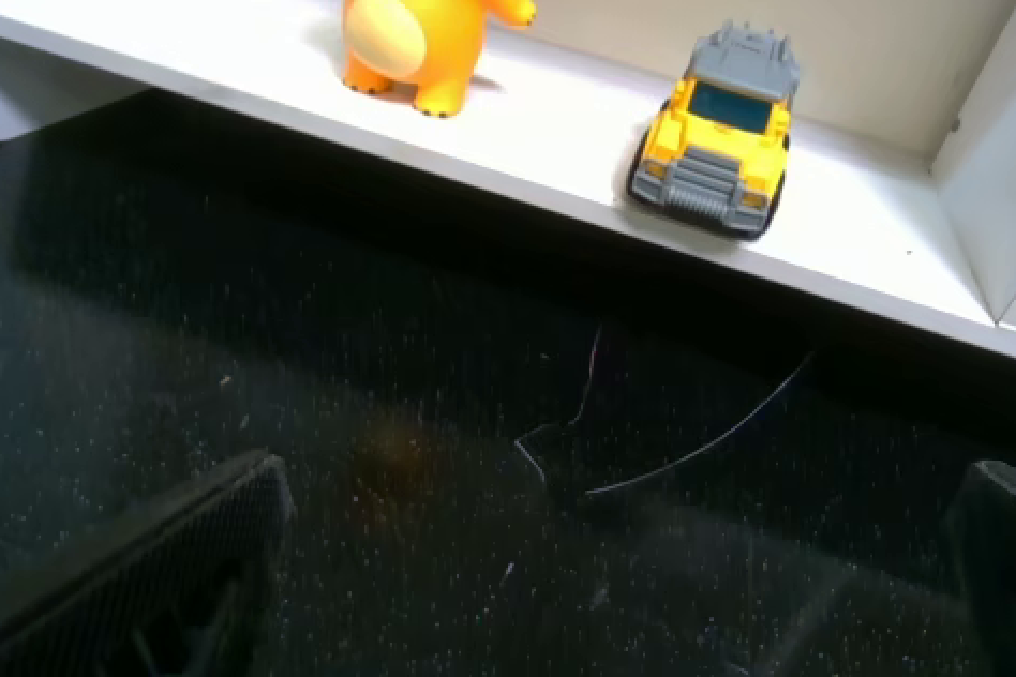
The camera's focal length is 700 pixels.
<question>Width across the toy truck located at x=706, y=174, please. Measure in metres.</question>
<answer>0.052 m</answer>
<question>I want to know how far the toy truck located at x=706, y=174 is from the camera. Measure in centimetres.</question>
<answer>26.6 cm</answer>
